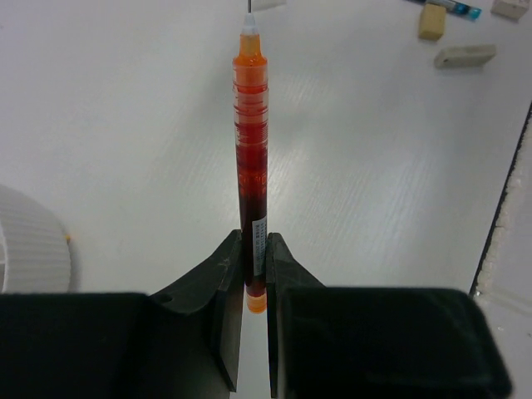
How wide do my fingers need to spread to hold the white eraser at x=466, y=56? Use m.
Answer: 0.020 meters
How long is the white eraser at x=466, y=56 physically? Use m.
Answer: 0.057 meters
how far away is the white eraser at x=466, y=56 from the camera in this shot
Use m.
Answer: 0.320 meters
